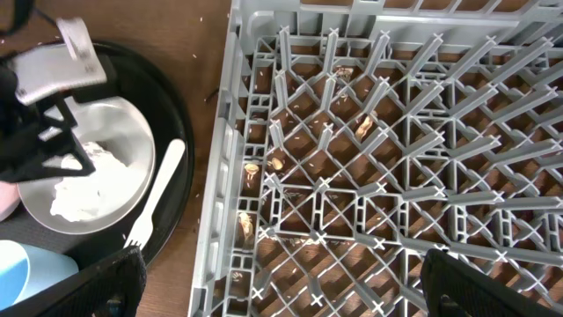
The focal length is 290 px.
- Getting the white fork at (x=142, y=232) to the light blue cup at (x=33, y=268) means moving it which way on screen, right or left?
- left
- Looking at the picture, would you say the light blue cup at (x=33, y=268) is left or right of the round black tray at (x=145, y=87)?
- left
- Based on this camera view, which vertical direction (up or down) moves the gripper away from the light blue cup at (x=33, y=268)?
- up
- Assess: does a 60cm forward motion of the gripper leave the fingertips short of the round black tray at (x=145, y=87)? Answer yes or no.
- no
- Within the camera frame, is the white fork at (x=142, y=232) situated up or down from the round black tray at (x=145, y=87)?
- down
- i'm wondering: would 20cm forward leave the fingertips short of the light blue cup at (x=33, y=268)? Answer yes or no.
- no
